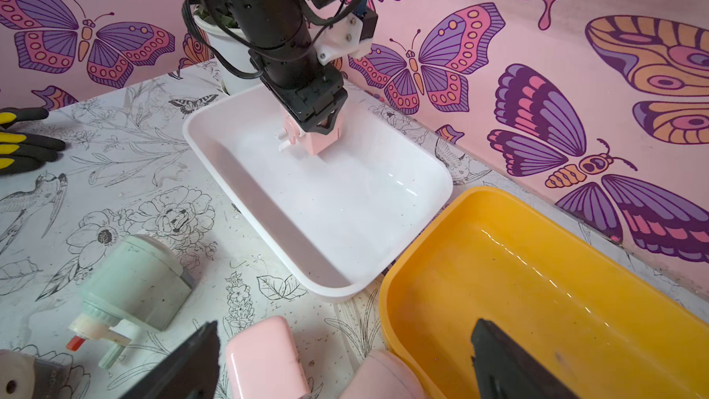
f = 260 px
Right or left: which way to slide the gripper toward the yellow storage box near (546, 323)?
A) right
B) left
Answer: A
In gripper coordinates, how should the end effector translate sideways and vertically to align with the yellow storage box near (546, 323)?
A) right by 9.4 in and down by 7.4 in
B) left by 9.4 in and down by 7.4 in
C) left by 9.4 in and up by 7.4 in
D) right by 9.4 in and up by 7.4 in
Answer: A
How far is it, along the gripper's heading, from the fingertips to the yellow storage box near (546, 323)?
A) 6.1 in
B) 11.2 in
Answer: A
